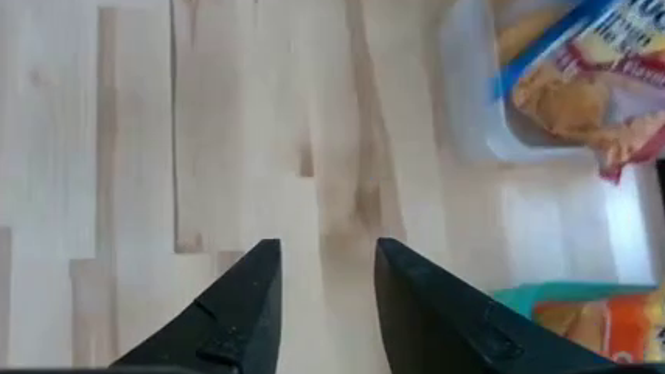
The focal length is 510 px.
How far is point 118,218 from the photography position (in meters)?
0.282

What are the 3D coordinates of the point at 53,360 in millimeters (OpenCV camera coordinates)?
(-149, 93, 259)

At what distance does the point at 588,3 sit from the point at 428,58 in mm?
101

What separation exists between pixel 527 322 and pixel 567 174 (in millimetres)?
339

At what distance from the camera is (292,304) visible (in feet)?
0.995

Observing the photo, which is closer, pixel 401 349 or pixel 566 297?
pixel 401 349

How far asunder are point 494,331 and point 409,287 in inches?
0.70

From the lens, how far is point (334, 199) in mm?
323

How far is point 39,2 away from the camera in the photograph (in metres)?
0.290

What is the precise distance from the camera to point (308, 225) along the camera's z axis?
1.034 ft

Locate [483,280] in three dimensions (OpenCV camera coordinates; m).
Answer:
(0.099, 0.061, 0.343)

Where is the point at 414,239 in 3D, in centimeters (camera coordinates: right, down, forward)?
(5.2, 3.4, 33.4)

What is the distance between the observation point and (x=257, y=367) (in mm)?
72

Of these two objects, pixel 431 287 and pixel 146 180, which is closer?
pixel 431 287

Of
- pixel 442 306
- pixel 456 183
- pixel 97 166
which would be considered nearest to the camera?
pixel 442 306

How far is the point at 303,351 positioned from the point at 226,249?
76 millimetres

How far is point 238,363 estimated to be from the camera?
6.0cm

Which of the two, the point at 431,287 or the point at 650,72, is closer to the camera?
the point at 431,287

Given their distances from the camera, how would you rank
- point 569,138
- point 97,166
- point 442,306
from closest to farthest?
point 442,306, point 97,166, point 569,138

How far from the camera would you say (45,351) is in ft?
0.849

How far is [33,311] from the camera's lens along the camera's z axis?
260 mm

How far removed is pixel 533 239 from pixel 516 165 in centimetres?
5.3

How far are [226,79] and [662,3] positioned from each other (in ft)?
0.831
